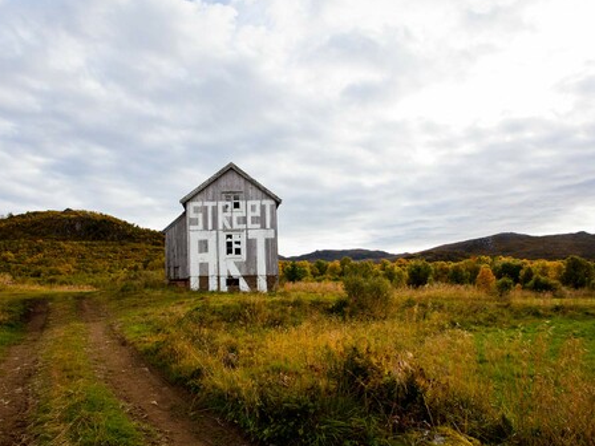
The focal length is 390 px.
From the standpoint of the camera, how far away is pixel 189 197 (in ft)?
84.5

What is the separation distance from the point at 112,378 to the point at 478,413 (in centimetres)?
716

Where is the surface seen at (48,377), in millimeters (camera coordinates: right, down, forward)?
(-5429, 3375, 8118)

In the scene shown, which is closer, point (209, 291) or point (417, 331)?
point (417, 331)

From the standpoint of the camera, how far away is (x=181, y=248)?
27.0 metres

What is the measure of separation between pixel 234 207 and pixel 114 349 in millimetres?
16251

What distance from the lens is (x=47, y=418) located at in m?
6.01

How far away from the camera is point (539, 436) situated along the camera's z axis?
206 inches

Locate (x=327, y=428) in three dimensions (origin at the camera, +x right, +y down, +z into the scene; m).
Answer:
(0.40, 2.84, 5.38)

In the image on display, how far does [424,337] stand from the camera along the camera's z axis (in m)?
10.3

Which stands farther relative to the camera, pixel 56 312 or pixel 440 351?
pixel 56 312

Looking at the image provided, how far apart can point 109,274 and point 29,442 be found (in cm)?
3492

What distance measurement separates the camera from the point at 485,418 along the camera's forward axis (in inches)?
229

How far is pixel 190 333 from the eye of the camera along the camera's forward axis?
37.5 feet

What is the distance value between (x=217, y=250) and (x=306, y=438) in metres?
20.9

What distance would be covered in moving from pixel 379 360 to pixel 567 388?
2.64 metres

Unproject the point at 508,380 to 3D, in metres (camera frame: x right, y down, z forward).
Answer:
(4.38, 3.31, 8.47)

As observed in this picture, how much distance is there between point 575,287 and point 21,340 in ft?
116

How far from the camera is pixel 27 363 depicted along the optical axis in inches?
369

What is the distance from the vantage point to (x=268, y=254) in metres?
26.0

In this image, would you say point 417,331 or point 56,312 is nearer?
point 417,331

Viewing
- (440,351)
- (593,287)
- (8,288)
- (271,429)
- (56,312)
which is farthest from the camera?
(593,287)

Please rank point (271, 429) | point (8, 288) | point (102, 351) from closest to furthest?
point (271, 429)
point (102, 351)
point (8, 288)
